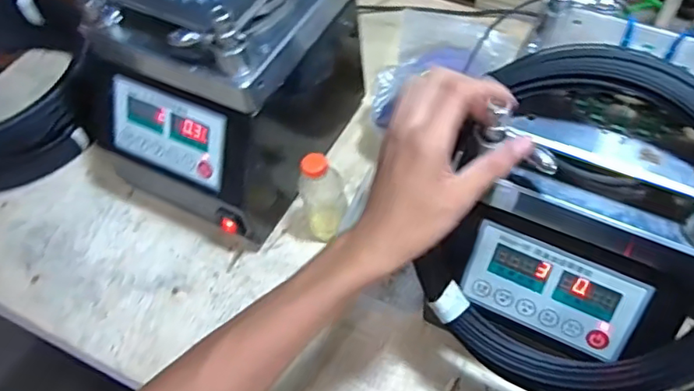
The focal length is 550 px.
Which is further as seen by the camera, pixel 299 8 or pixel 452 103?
pixel 299 8

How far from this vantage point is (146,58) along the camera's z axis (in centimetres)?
61.3

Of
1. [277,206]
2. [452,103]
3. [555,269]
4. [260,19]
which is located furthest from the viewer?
[277,206]

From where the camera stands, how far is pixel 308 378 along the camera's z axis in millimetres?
610

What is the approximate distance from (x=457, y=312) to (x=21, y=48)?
88.5 cm

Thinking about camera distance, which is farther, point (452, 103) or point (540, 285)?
point (540, 285)

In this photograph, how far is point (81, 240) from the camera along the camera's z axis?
29.50 inches

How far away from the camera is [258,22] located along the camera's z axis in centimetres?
58.2

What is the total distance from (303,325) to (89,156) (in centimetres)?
57.2

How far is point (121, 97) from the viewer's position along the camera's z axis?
0.65 m

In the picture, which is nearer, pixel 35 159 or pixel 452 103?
pixel 452 103

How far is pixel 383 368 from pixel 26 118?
0.56m

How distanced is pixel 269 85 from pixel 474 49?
0.894 ft

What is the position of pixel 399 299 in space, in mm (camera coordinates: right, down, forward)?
(63, 122, 642)

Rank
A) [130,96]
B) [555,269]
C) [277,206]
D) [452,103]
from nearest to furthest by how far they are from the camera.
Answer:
[452,103] < [555,269] < [130,96] < [277,206]

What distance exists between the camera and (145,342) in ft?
2.19

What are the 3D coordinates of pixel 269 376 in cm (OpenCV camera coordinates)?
(-5.3, 12.6, 38.8)

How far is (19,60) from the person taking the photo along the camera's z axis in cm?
97.3

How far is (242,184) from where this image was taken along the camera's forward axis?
0.62 m

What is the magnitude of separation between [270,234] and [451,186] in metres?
0.39

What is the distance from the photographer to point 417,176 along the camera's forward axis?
0.38m

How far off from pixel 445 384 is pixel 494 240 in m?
0.20

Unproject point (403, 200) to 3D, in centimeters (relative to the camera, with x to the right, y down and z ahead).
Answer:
(4.1, 0.4, 38.7)
